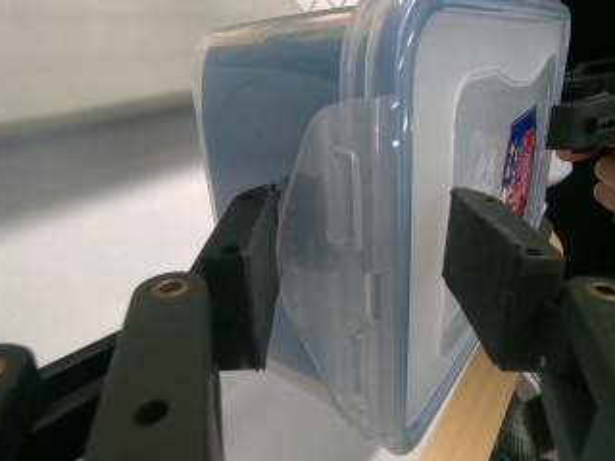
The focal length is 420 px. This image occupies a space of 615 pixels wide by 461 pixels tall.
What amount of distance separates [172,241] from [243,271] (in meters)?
0.150

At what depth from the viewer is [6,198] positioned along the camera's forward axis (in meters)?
0.192

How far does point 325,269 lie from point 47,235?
136 millimetres

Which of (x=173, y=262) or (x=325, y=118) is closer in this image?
(x=325, y=118)

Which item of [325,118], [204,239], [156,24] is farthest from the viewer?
[156,24]

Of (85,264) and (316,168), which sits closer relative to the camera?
(316,168)

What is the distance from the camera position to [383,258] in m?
0.114

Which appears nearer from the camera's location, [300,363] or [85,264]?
[300,363]

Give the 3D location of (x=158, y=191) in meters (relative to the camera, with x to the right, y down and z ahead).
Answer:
(-0.081, -0.021, 0.233)

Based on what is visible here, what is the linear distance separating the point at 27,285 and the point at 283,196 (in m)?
0.118

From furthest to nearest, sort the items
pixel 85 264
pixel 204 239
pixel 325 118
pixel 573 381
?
pixel 204 239 > pixel 85 264 > pixel 325 118 > pixel 573 381

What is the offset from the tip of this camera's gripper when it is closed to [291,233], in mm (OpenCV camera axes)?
(-23, -1, 28)

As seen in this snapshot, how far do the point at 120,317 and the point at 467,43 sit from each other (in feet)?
0.586

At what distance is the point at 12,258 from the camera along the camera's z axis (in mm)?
181

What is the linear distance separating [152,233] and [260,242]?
0.140 metres

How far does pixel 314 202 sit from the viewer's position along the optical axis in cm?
12.4

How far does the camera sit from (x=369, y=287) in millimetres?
121

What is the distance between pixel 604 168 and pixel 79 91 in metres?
0.327

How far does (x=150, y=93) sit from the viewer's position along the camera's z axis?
248 millimetres

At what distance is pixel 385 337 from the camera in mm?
126

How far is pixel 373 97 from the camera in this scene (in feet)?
0.325

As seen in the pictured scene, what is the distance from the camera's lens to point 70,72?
0.745 feet

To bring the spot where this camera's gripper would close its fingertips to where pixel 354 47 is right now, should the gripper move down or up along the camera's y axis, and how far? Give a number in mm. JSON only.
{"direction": "up", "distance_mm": 47}

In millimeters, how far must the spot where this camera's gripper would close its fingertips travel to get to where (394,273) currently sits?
13

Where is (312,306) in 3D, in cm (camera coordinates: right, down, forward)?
(0.2, 2.6, 14.4)

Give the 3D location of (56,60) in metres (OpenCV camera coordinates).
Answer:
(-0.131, -0.089, 0.226)

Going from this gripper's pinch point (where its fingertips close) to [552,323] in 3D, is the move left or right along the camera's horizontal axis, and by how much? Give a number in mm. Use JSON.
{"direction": "right", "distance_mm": 29}
